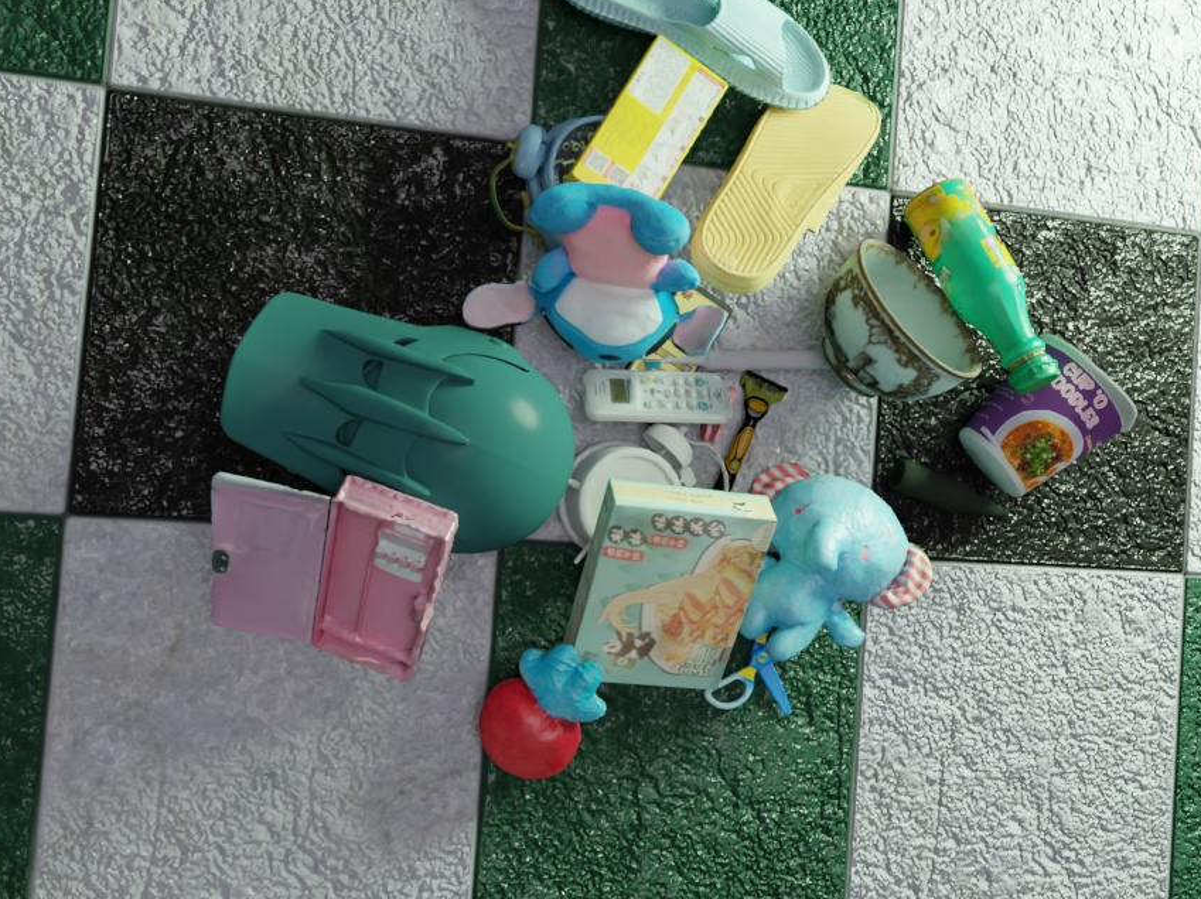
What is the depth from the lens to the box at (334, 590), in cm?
100.6
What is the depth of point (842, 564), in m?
1.099
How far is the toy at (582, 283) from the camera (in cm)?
109.1
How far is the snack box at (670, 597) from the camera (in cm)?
111.4
